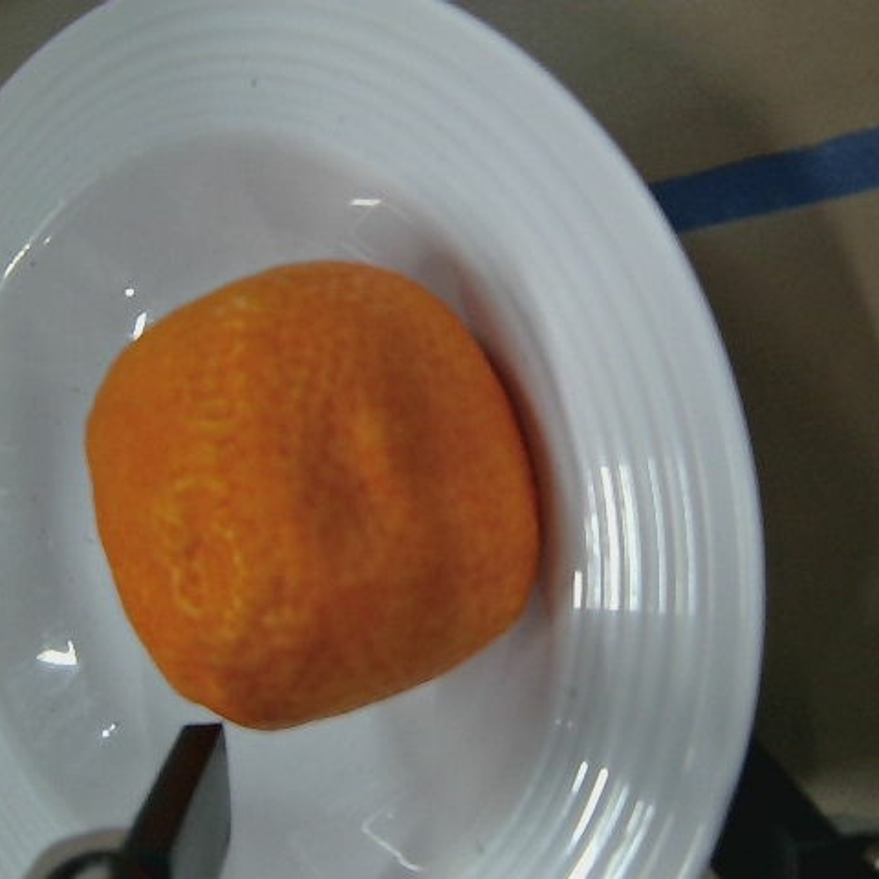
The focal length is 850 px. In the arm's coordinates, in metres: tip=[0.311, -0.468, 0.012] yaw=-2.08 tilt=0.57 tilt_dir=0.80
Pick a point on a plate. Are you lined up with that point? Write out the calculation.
Plate: at (182, 147)
Spot straight below the gripper: (455, 745)
Error right in the image ≈ -0.052 m
Error up in the image ≈ 0.120 m
Image right, in the arm's axes = (cos(yaw), sin(yaw)) = (cos(-2.08), sin(-2.08)) = (-0.487, -0.873)
Image up, in the arm's axes = (-sin(yaw), cos(yaw)) = (0.873, -0.487)
Move = error right · image right + error up · image up = -0.052 · (-0.487, -0.873) + 0.120 · (0.873, -0.487) = (0.130, -0.013) m
New position = tip + move = (0.311, -0.468) + (0.130, -0.013) = (0.441, -0.481) m
Distance to move = √(0.130² + (-0.013)²) = 0.131 m
Lined up (within 0.02 m)? 0.131 ≥ 0.02, so no
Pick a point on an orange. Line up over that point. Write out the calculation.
Orange: at (312, 480)
Spot straight below the gripper: (455, 745)
Error right in the image ≈ 0.008 m (measured parallel to the ground, though from here the point appears left of the landing spot)
Error up in the image ≈ 0.051 m
Image right, in the arm's axes = (cos(yaw), sin(yaw)) = (cos(-2.08), sin(-2.08)) = (-0.487, -0.873)
Image up, in the arm's axes = (-sin(yaw), cos(yaw)) = (0.873, -0.487)
Move = error right · image right + error up · image up = 0.008 · (-0.487, -0.873) + 0.051 · (0.873, -0.487) = (0.041, -0.032) m
New position = tip + move = (0.311, -0.468) + (0.041, -0.032) = (0.352, -0.500) m
Distance to move = √(0.041² + (-0.032)²) = 0.052 m
Lined up before the move (within 0.02 m)? 0.052 ≥ 0.02, so no
